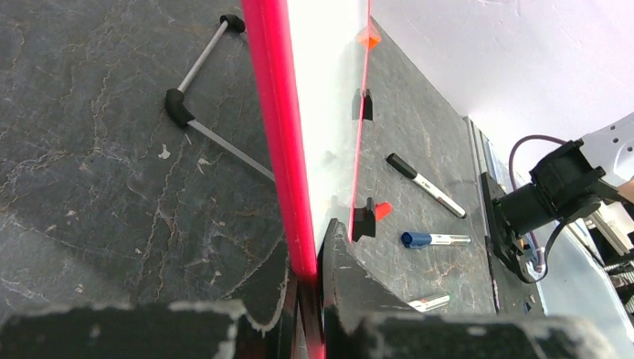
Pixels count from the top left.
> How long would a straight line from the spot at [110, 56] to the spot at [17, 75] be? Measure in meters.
0.056m.
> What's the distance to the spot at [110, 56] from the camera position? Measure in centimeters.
23.7cm.
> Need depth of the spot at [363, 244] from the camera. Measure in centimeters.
31.7cm.
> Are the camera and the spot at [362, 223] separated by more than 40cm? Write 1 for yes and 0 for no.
0
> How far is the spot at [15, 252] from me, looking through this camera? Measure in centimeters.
15.2cm.
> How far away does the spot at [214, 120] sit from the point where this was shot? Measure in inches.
10.7in.
